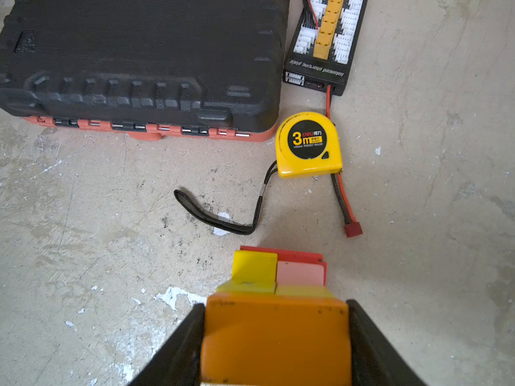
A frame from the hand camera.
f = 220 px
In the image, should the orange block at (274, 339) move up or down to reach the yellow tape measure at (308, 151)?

up

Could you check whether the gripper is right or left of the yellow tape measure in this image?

left

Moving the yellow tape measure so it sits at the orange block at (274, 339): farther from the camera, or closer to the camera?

closer

